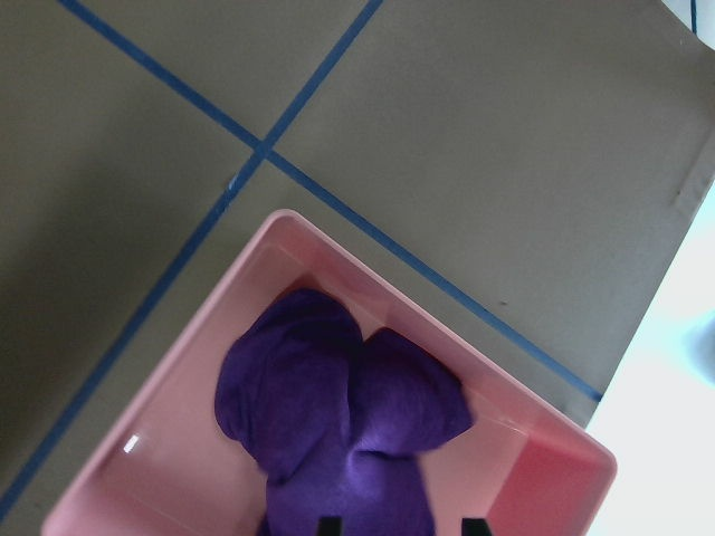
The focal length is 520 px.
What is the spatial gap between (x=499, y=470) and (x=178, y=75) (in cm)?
43.9

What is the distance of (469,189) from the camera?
0.48 meters

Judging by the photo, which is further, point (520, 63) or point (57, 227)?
point (520, 63)

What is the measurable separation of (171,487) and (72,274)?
180 mm

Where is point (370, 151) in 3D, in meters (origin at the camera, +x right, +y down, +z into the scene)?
(0.010, -0.101, 0.455)

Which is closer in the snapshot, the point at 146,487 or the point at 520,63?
the point at 146,487

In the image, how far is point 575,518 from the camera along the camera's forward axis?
1.311 feet

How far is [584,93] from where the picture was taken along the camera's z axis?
1.701 feet

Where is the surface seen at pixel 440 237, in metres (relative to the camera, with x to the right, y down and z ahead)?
(0.074, -0.026, 0.470)

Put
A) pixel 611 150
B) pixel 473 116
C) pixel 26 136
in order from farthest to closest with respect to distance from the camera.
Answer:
pixel 611 150 → pixel 473 116 → pixel 26 136

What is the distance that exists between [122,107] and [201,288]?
154 millimetres

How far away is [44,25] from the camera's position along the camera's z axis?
1.281 feet

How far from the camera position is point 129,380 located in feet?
1.30

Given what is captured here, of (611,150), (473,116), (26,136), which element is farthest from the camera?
(611,150)

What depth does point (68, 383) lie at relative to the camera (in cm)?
38.5

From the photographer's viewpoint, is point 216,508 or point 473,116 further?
point 473,116

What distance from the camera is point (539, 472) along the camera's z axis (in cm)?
45.0

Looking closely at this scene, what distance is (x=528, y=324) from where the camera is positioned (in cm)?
48.9

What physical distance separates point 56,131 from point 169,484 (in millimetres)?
283

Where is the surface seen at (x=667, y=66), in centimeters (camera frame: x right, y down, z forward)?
(32.9, -21.3, 54.8)

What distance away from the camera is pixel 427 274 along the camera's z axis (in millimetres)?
465

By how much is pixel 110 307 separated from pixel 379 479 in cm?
24.0

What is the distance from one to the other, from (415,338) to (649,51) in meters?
0.41
